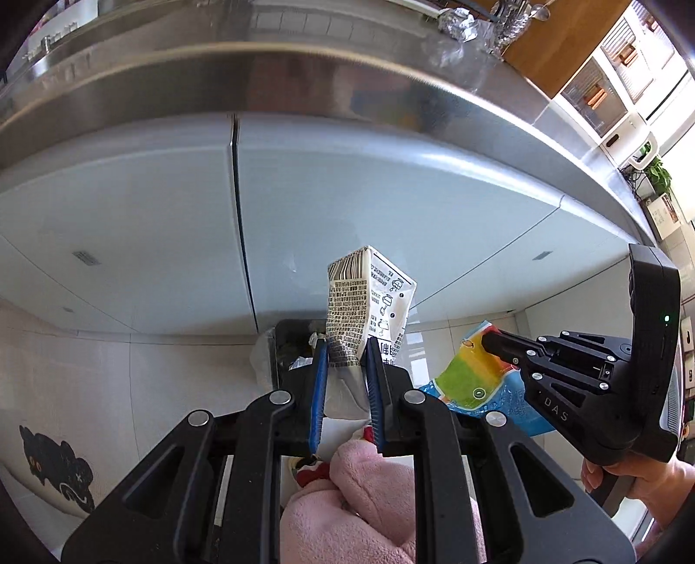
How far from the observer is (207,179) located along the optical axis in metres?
0.175

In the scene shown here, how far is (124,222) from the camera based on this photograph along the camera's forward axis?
0.192 meters

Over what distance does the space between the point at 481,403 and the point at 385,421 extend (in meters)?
0.115

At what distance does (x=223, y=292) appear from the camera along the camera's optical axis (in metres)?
0.397

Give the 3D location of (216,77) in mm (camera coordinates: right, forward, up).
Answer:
(-61, 86, 94)

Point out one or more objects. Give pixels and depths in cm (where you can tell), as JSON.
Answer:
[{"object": "crumpled foil ball", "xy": [456, 19]}, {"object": "crumpled white printed carton", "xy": [369, 300], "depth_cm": 12.9}, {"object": "black trash bin", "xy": [286, 347]}]

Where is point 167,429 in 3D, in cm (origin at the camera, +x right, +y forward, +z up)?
(-55.2, 58.3, -45.7)

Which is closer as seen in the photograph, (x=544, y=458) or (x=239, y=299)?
(x=544, y=458)

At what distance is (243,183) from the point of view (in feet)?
0.619

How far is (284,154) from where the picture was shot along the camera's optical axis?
0.169 meters

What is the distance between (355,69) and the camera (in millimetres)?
97

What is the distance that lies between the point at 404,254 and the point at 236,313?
36.3cm

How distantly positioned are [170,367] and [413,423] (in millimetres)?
851

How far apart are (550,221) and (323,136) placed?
0.337 m

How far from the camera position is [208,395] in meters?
0.669

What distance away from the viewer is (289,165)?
0.181 m

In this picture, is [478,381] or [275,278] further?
[275,278]

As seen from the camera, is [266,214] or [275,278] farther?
[275,278]
